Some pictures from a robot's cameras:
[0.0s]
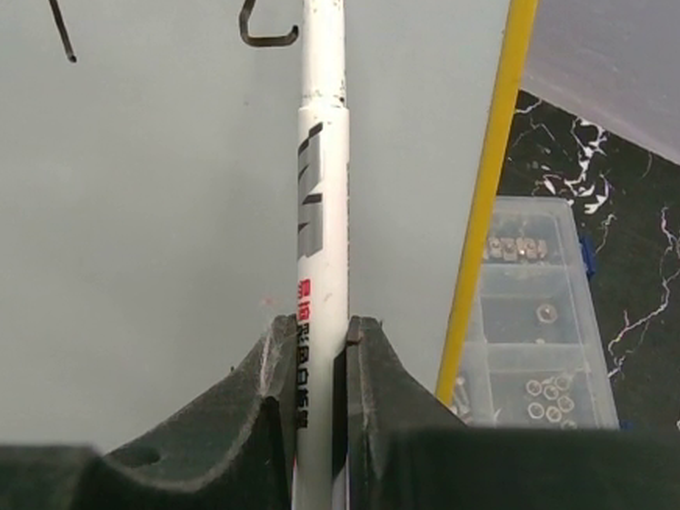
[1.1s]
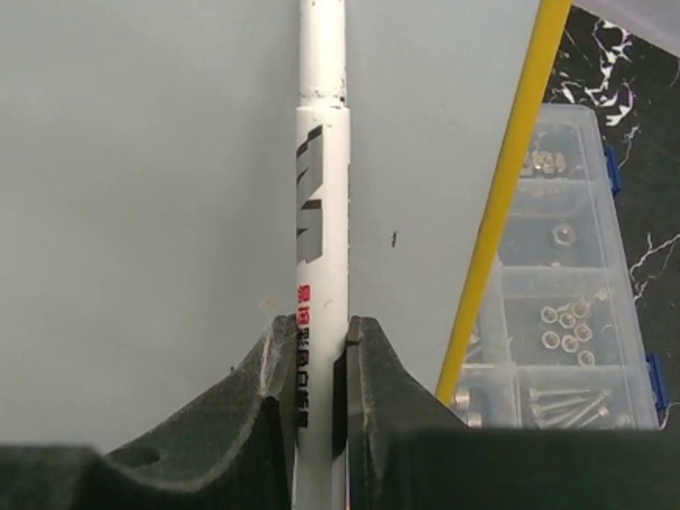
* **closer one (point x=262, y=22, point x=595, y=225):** Point x=262, y=22
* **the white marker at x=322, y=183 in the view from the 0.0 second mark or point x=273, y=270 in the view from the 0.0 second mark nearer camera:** The white marker at x=322, y=183 in the view from the 0.0 second mark
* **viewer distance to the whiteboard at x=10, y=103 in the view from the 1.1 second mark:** 14.4 cm
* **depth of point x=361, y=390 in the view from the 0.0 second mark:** 9.8 cm
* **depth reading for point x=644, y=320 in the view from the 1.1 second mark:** 37.3 cm
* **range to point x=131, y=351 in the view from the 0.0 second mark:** 22.4 cm
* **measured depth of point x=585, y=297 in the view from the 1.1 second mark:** 33.3 cm
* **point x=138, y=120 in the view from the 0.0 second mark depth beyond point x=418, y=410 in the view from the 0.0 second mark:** 7.8 cm
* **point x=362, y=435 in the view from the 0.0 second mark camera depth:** 8.1 cm
